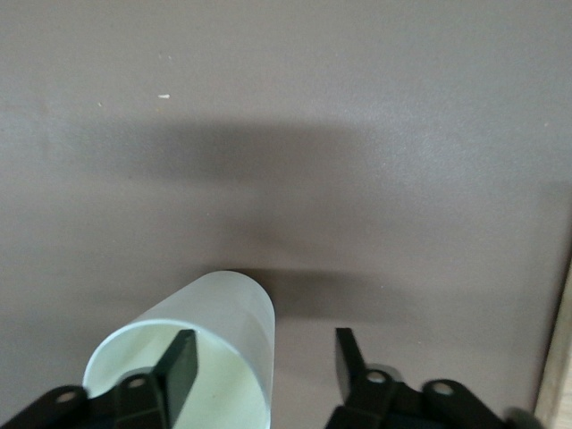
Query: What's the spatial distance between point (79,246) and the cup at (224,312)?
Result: about 12.3 cm
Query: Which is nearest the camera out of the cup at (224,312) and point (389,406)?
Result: point (389,406)
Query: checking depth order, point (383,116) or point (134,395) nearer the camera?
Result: point (134,395)
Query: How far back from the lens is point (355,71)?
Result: about 17.8 cm
